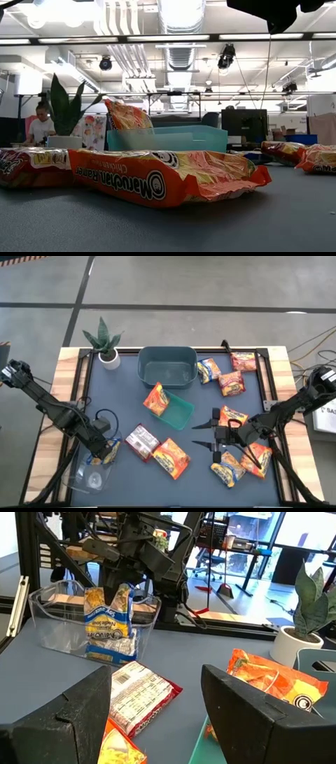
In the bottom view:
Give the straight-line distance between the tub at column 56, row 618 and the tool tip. I estimate 383 millimetres.
